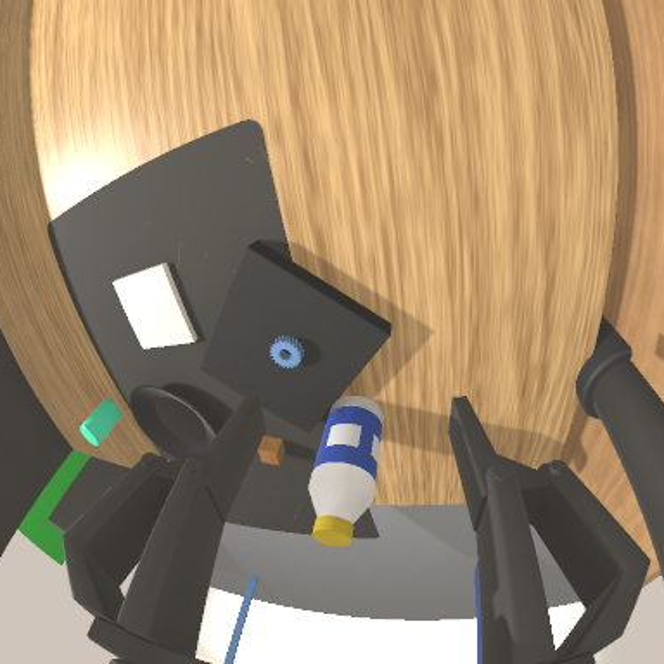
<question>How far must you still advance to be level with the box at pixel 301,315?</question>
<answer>about 6.0 inches</answer>
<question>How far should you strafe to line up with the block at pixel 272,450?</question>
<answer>left 4.5 inches</answer>
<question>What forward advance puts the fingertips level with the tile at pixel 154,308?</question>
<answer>about 7.1 inches</answer>
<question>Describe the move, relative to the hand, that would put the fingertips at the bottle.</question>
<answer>left 0.7 inches; down 4.8 inches; forward 3.9 inches</answer>
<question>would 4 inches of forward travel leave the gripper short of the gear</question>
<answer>yes</answer>
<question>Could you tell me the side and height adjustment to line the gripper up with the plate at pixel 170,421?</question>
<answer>left 10.7 inches; down 7.2 inches</answer>
